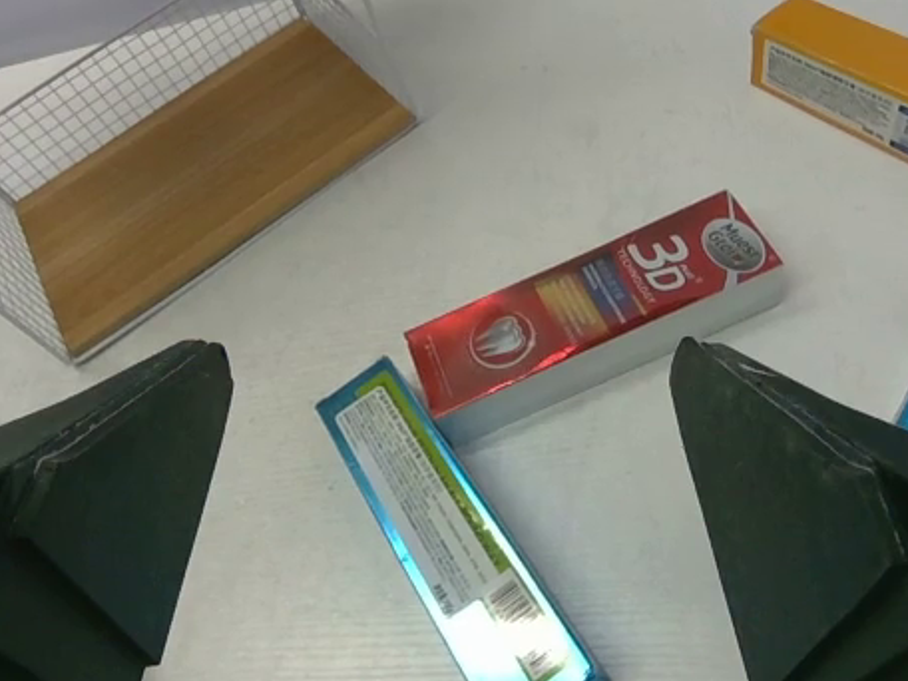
Question: Would a person carrying the red carton located at (691, 271) over to the silver-and-blue carton located at (528, 670) have to move it toward the right or the left side of the photo?
Answer: Left

Question: Is the red carton located at (691, 271) too wide for gripper fingers that max out at 140 mm? Yes or no?
Answer: No

Question: Considering only the vertical axis of the image, is the silver-and-blue carton located at (528, 670) down or up from the red carton located at (691, 271)?
Answer: Down

